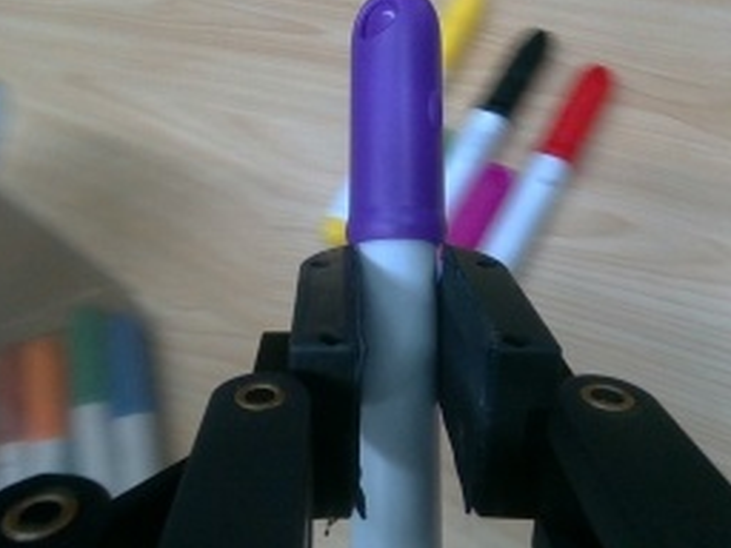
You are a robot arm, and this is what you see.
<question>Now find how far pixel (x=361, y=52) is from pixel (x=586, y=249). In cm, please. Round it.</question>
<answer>16 cm</answer>
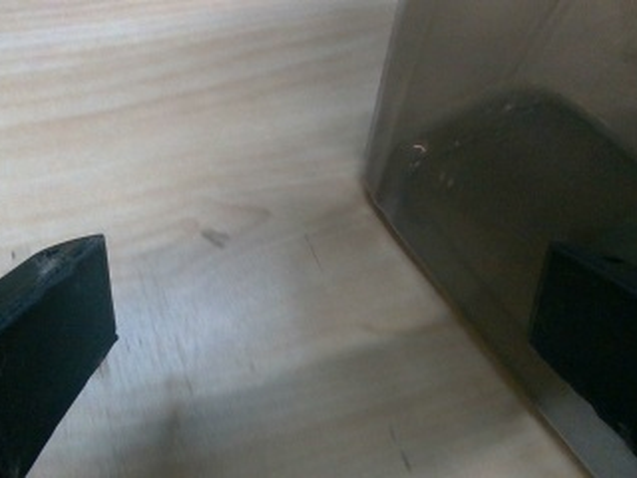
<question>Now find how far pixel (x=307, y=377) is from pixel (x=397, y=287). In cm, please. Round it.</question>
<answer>4 cm</answer>
